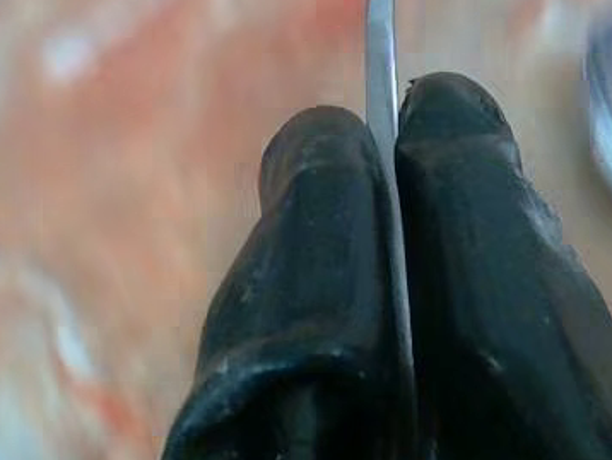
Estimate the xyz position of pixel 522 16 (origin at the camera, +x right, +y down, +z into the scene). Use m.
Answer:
(0.050, -0.049, 0.152)

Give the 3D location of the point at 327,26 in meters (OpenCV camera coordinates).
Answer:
(0.006, -0.051, 0.170)

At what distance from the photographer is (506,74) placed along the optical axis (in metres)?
0.14

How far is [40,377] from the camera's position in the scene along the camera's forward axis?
140mm

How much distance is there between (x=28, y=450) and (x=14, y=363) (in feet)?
0.06

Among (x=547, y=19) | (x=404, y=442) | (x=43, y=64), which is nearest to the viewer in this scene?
(x=404, y=442)

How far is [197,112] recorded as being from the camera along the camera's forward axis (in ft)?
0.55

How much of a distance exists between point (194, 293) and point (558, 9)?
10.2 centimetres

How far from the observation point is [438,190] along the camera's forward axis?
7.3cm

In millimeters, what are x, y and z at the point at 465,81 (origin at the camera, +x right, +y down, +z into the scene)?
(25, -23, 105)

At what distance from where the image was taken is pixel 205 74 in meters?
0.18

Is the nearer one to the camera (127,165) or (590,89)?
(590,89)

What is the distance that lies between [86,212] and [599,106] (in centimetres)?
11.2

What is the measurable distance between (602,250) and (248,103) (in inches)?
3.48

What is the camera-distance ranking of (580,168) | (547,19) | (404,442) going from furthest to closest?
(547,19), (580,168), (404,442)

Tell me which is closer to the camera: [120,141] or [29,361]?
[29,361]

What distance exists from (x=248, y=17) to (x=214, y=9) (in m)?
0.01

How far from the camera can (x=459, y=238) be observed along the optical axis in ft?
0.21

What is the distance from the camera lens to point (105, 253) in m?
0.15

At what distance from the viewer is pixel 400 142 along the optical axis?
0.09 m

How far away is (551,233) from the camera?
72mm

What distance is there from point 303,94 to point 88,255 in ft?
0.19
